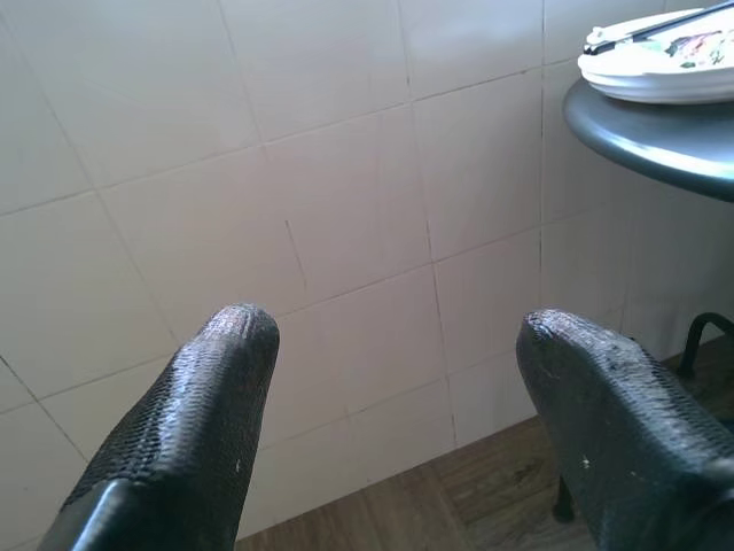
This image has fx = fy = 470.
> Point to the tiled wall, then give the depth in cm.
<287, 172>, 59 cm
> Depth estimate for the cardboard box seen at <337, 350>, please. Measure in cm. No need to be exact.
not in this picture
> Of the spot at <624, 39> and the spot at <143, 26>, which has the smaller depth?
the spot at <624, 39>
